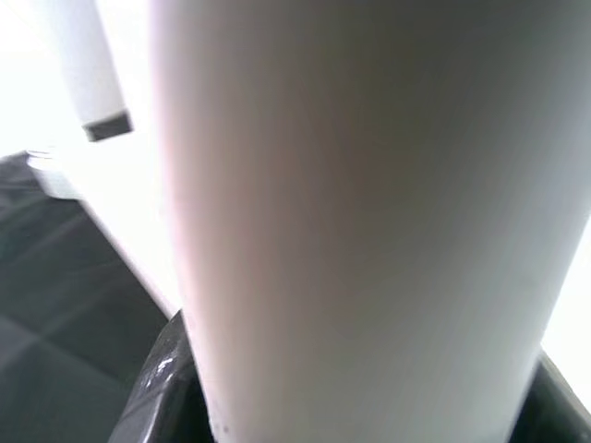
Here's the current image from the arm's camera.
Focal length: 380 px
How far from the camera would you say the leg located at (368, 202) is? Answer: About 0.045 m from the camera.
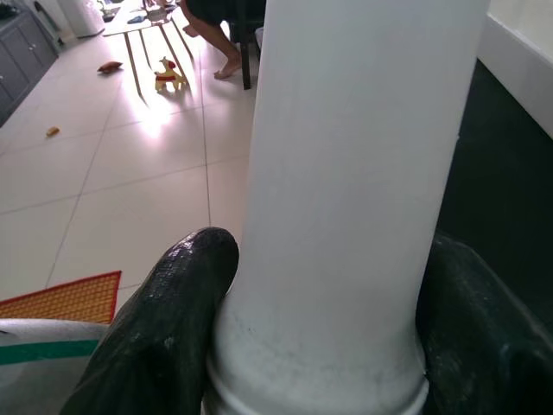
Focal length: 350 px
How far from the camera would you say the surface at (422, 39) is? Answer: About 0.054 m from the camera.
